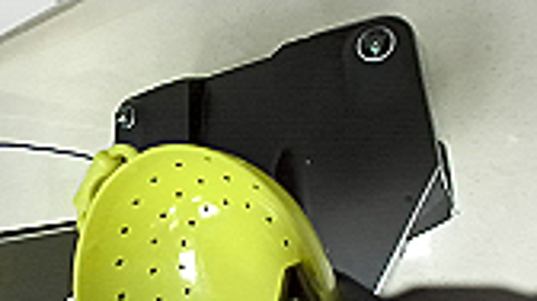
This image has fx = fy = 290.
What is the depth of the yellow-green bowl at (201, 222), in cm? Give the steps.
Real span ≈ 11.6 cm
Endpoints: (78, 222), (308, 222)
Span in the image = 308 − 78 = 230 px
Distance from the camera = focal length × real span / span in the image = 290 × 11.6 / 230 = 14.6 cm
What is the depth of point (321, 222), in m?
0.422
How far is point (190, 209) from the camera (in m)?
0.157
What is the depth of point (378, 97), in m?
0.422
